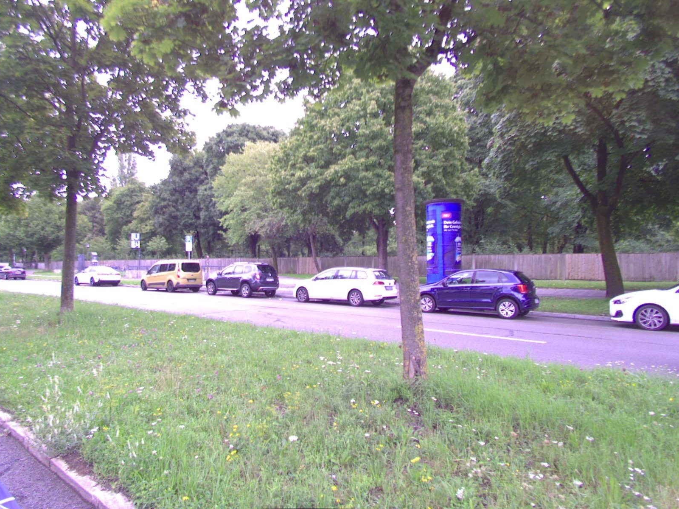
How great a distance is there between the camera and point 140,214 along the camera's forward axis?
225 feet

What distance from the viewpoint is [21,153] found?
9.24m

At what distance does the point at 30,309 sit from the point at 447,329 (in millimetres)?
10768

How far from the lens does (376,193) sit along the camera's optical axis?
21.5m

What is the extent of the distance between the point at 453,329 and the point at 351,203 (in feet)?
46.2

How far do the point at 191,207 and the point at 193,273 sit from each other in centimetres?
4048

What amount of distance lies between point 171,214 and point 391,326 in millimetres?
56159

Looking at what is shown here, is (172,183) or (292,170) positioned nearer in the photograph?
(292,170)

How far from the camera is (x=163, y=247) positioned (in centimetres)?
5655

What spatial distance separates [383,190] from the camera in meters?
21.8

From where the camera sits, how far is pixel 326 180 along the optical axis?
24818 mm

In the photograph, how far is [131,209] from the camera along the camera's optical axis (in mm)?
73464

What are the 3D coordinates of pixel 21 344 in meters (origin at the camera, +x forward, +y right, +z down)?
(5.97, -4.75, 1.30)

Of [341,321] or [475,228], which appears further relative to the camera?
[475,228]

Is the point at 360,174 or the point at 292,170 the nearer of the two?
the point at 360,174

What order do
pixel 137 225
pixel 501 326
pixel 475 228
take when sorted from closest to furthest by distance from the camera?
pixel 501 326, pixel 475 228, pixel 137 225

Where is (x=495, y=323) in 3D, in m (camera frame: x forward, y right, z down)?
(11.56, 4.08, 1.78)

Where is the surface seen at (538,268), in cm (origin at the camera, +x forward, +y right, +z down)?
(3199, 1437, 101)

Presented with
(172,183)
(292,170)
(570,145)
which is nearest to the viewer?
(570,145)

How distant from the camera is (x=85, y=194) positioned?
8.82 metres

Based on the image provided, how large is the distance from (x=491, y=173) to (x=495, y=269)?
5474 mm

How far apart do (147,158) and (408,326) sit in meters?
7.38

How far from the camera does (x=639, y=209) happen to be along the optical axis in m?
22.5
